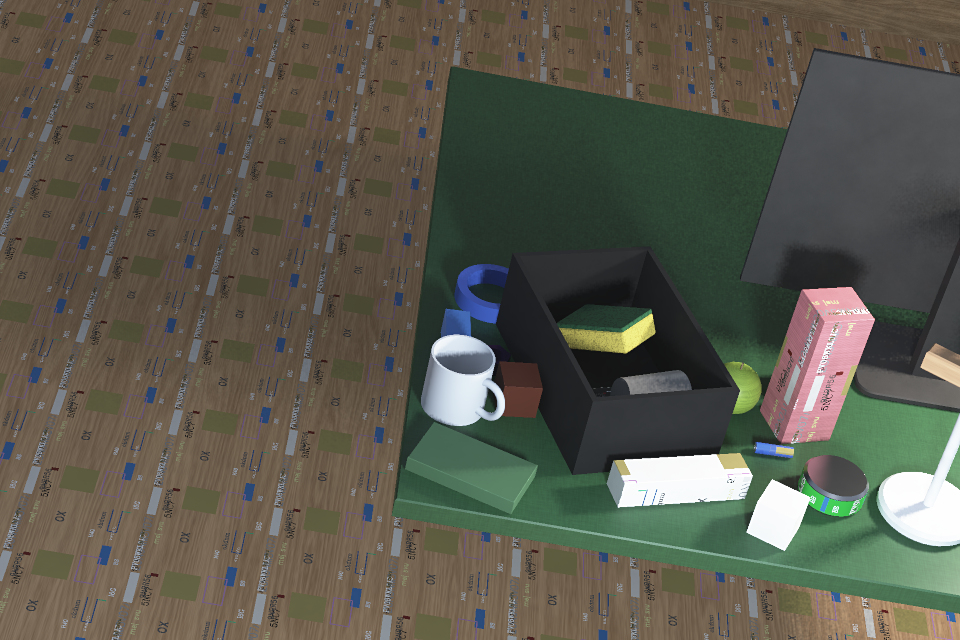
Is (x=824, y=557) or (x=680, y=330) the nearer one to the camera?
(x=824, y=557)

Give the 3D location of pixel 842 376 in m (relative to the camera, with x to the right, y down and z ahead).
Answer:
(0.463, 0.072, 2.613)

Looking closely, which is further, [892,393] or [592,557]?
[592,557]

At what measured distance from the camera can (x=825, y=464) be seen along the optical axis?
2.589m

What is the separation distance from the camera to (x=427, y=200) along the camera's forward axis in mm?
4317

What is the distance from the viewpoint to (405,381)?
382.8 cm

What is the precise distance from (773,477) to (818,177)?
395mm

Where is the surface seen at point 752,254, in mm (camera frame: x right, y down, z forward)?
(365, -88, 2737)

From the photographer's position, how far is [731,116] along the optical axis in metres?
4.828

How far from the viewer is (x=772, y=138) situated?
327.6 cm

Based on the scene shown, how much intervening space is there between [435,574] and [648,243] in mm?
780

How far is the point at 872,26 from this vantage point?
530.3cm

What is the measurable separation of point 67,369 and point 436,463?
1.389 metres

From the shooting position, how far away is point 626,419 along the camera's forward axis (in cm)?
250.5

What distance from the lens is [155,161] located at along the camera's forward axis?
4.247 meters

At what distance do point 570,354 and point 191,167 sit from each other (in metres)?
1.898

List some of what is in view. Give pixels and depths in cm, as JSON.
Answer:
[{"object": "box", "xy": [471, 467], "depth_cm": 248.3}]

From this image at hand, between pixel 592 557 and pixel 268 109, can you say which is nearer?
pixel 592 557
